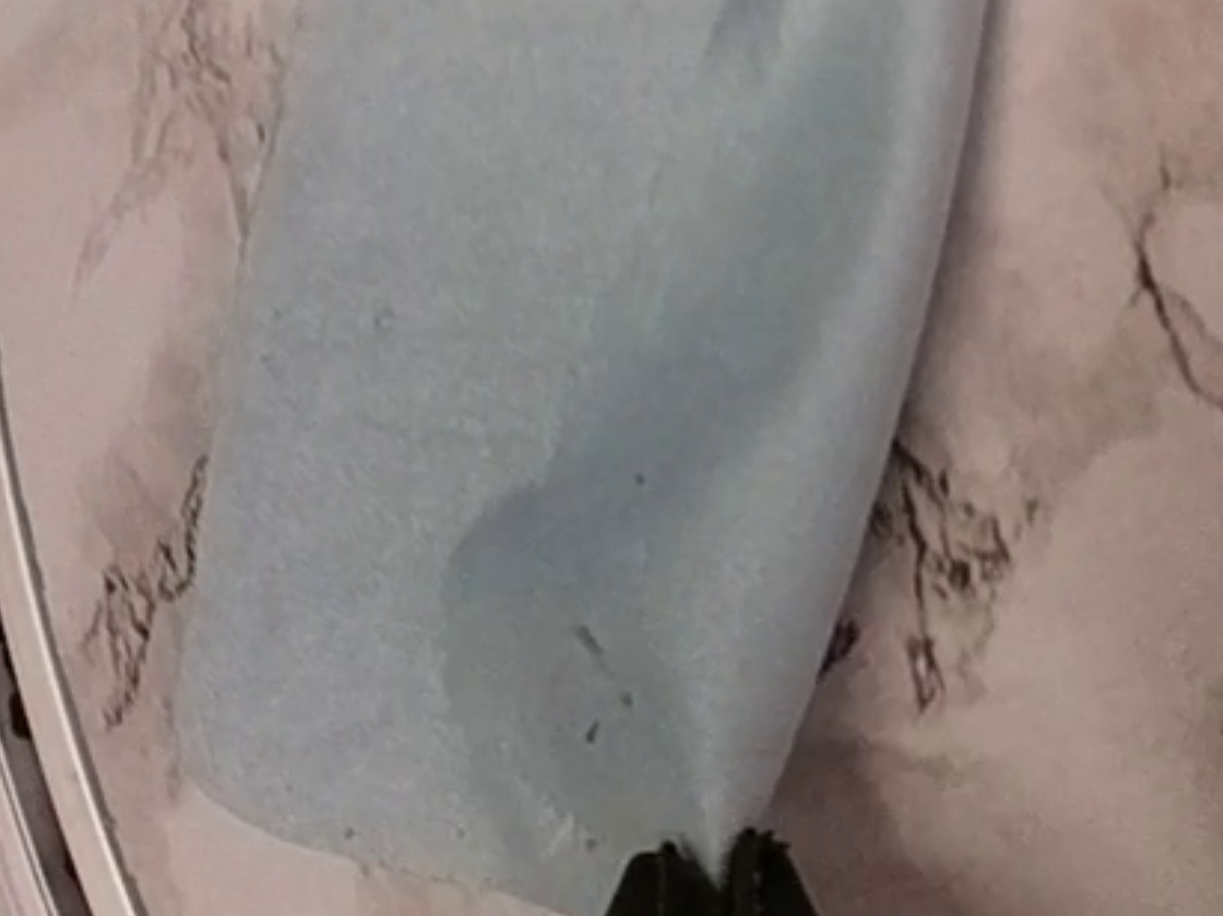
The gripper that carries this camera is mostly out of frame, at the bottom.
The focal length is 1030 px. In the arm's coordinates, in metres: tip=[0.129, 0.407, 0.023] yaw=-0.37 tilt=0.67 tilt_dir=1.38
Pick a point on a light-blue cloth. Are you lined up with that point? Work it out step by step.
Light-blue cloth: pixel (596, 233)
Where the gripper would land if lowered straight down: (707, 896)
Offset right in the image ≈ -0.014 m
Offset up in the image ≈ 0.074 m
Image right, in the arm's axes = (cos(yaw), sin(yaw)) = (cos(-0.37), sin(-0.37)) = (0.932, -0.362)
Image up, in the arm's axes = (-sin(yaw), cos(yaw)) = (0.362, 0.932)
Move = offset right · image right + offset up · image up = -0.014 · (0.932, -0.362) + 0.074 · (0.362, 0.932) = (0.014, 0.074) m
New position = tip + move = (0.129, 0.407) + (0.014, 0.074) = (0.143, 0.481) m
Length of the move = √(0.014² + 0.074²) = 0.075 m
Lined up (within 0.02 m)? 0.075 ≥ 0.02, so no
